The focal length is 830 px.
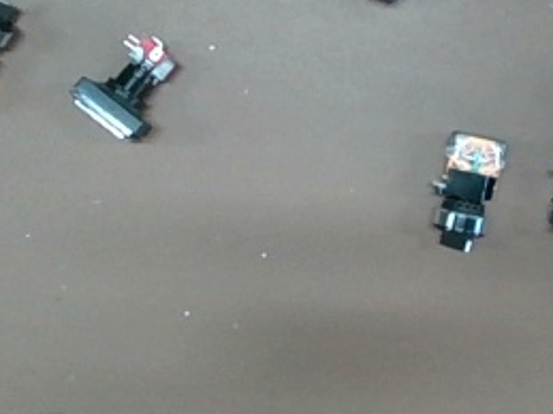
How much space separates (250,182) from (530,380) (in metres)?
0.238

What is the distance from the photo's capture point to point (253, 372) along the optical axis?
1.932 ft

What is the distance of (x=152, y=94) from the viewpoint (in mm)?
568

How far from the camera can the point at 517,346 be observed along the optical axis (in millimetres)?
567

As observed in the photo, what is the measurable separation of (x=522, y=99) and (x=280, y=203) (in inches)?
7.03

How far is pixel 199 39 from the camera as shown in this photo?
56.0cm

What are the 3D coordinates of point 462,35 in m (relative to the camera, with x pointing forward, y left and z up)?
(0.540, -0.125, 0.116)

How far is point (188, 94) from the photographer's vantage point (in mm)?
566

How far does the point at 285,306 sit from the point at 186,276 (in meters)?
0.071

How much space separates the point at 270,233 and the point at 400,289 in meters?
0.097

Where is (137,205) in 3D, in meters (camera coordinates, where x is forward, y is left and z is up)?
(0.580, 0.093, 0.002)

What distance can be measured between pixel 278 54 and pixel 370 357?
21.8 centimetres

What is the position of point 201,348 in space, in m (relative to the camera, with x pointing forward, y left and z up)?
(0.590, 0.050, -0.097)

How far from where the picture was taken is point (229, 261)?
579 millimetres

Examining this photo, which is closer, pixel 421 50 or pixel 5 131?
pixel 421 50

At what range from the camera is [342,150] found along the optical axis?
560 millimetres

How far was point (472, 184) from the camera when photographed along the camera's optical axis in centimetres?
53.4

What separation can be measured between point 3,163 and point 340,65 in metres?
0.241

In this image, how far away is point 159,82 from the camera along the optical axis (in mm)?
556
